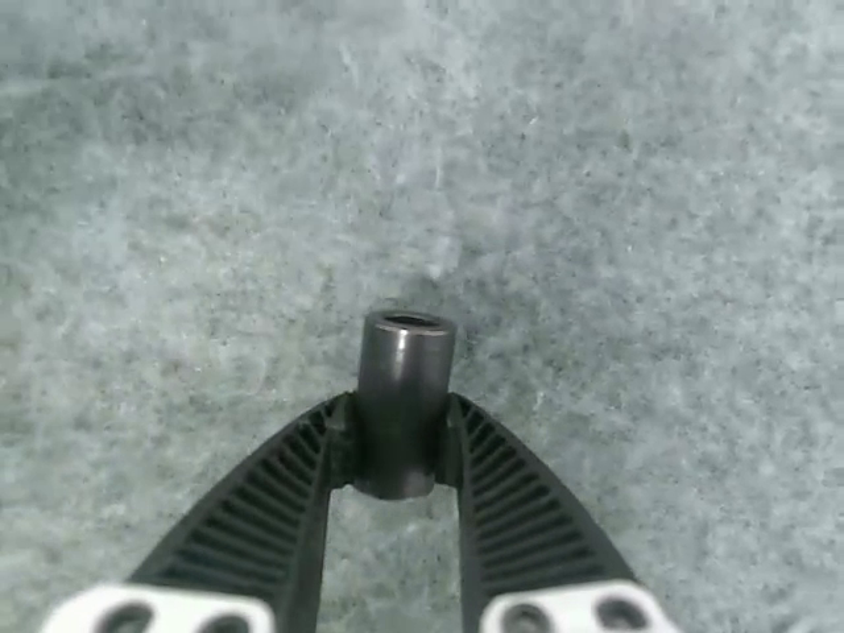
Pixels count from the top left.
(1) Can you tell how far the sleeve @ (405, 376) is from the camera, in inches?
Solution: 4.7 inches
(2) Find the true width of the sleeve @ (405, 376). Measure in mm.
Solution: 19 millimetres
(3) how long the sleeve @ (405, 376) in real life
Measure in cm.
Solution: 4.0 centimetres
